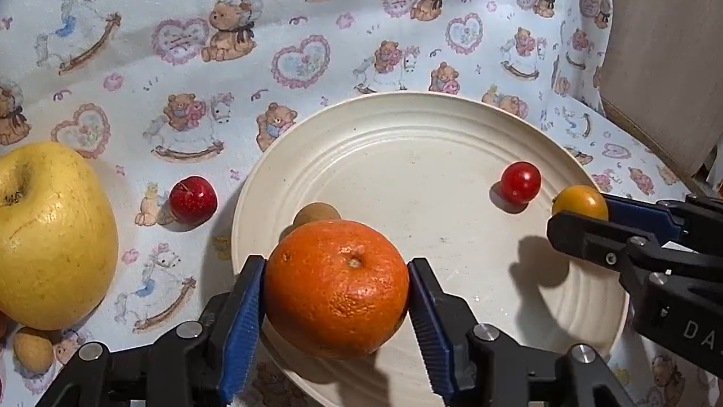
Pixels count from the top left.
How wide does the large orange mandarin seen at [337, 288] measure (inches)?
That'd be about 1.8 in.
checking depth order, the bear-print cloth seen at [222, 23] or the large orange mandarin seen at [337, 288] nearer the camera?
The large orange mandarin, it seems.
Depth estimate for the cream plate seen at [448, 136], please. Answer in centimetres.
21.2 cm.
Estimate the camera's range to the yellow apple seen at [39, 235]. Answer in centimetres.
It's 9.6 cm away.
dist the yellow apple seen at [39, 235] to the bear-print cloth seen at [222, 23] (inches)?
About 5.0 in, straight-line.
